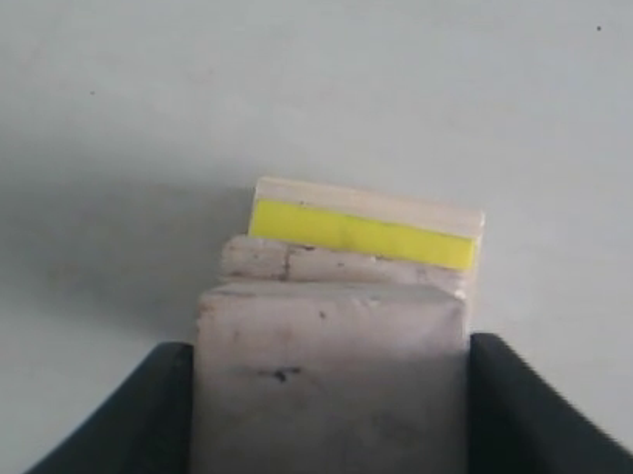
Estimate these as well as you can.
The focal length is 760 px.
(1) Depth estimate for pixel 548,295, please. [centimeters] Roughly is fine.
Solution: 34
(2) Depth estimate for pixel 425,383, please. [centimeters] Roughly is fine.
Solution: 11
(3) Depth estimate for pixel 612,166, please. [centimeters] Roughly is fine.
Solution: 33
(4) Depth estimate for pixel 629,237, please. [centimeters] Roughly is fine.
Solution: 33
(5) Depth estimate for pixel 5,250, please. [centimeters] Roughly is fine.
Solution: 36
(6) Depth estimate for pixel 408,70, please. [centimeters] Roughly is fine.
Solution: 34
